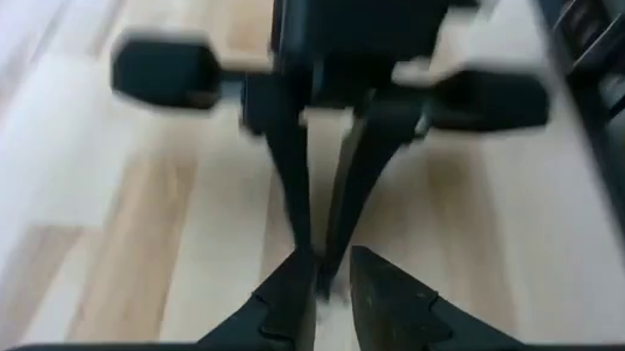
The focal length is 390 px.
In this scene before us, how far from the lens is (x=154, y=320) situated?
179mm

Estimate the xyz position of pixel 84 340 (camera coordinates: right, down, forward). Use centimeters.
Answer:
(-10.6, 7.7, 17.3)

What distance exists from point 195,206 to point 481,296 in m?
0.155

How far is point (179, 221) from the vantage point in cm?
20.6

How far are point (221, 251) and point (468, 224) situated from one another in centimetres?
13.2

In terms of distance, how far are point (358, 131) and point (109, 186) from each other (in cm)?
14.4

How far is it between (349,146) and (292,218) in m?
0.042

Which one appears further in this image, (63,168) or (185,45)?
(63,168)

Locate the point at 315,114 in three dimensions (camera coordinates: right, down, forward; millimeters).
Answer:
(2, -38, 246)

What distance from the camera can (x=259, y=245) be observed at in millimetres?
201

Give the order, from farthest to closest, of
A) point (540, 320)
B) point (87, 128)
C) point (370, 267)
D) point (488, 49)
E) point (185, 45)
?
1. point (488, 49)
2. point (87, 128)
3. point (540, 320)
4. point (185, 45)
5. point (370, 267)

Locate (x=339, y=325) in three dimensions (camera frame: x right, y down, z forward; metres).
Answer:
(0.013, 0.071, 0.182)

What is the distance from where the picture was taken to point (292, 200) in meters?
0.175

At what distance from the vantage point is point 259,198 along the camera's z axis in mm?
215

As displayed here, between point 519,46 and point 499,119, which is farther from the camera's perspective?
point 519,46

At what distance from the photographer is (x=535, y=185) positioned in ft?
0.740

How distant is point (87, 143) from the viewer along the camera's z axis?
230 mm

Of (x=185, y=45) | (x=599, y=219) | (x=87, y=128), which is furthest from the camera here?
(x=87, y=128)

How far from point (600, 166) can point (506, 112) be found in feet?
0.352

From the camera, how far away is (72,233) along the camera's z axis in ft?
0.656

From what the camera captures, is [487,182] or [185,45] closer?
[185,45]

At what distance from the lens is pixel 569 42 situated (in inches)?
10.09

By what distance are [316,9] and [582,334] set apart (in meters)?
0.189
